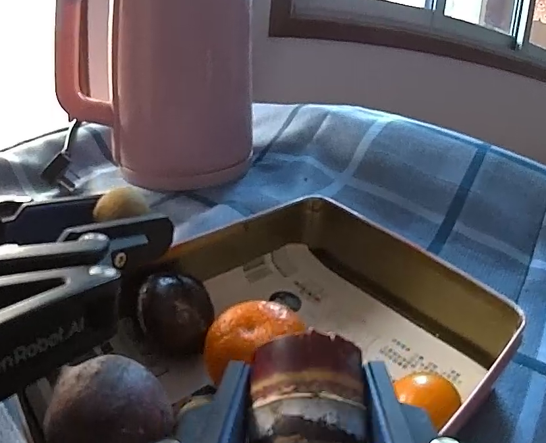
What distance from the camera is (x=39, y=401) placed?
0.121 meters

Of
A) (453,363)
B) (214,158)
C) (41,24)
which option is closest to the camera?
(453,363)

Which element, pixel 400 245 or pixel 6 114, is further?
pixel 6 114

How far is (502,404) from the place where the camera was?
16.4 centimetres

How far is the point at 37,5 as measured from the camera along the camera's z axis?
2.673 ft

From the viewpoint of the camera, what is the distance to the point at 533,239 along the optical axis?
0.280 meters

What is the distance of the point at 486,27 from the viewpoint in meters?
1.335

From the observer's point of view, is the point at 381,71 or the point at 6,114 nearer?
the point at 6,114

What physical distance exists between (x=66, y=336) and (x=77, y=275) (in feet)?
0.054

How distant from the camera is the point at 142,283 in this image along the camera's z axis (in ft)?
0.595

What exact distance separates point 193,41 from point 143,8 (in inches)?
2.11

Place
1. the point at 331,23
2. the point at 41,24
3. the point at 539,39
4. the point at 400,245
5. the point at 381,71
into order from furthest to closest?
the point at 539,39 > the point at 381,71 > the point at 331,23 > the point at 41,24 > the point at 400,245

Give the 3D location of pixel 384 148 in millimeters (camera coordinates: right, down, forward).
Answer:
(103, -71, 367)

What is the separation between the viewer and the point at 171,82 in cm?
32.2

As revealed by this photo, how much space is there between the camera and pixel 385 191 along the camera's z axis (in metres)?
0.343

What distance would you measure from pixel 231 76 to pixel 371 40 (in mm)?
976

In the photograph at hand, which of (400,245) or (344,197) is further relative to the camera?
(344,197)

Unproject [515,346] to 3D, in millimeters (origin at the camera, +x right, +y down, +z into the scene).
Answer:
(107, 53, 149)

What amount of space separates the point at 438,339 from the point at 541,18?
206.4 cm

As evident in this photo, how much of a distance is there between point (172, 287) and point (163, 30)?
22.9 cm

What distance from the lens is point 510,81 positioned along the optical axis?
1.415 meters

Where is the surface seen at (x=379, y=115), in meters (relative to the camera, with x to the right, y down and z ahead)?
(0.110, -0.114, 0.406)

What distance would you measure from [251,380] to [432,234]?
0.240m
